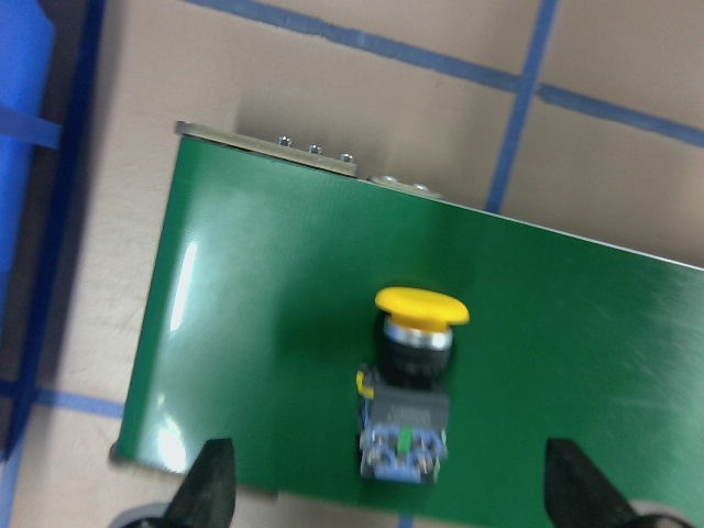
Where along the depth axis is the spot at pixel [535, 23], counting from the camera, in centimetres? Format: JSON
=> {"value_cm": 28.9}
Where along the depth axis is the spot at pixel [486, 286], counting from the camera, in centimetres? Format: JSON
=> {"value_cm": 23.6}
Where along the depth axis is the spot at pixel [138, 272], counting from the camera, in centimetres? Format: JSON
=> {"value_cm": 28.9}
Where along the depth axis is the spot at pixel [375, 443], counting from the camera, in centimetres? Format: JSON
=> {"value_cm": 22.3}
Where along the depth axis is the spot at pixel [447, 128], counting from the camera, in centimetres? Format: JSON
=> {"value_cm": 29.3}
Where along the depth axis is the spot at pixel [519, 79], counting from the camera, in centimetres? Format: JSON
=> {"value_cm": 29.2}
